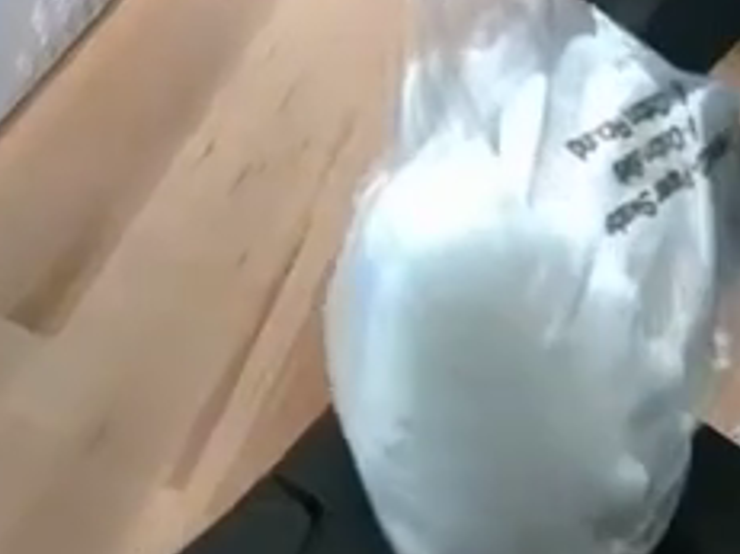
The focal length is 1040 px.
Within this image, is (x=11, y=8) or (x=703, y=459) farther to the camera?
(x=11, y=8)

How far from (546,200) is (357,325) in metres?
0.015

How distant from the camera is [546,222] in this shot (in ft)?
0.217

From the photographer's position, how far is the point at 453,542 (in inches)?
2.66

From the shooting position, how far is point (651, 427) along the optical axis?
0.068 meters

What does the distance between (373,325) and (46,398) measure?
208 mm

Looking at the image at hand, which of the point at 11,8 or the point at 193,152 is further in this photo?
the point at 193,152

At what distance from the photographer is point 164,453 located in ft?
0.851

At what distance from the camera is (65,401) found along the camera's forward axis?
258mm

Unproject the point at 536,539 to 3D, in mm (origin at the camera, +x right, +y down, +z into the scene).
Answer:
(11, 17, 67)

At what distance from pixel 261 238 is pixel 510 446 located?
248 mm

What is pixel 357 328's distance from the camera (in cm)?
6.9

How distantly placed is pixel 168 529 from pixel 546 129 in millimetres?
199

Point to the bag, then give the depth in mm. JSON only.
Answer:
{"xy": [491, 485], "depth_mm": 66}

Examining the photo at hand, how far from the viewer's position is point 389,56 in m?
0.378

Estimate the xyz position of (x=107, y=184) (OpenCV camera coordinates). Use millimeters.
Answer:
(-76, -27, 302)

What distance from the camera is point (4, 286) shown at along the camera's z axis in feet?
0.889

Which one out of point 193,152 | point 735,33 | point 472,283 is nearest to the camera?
point 472,283
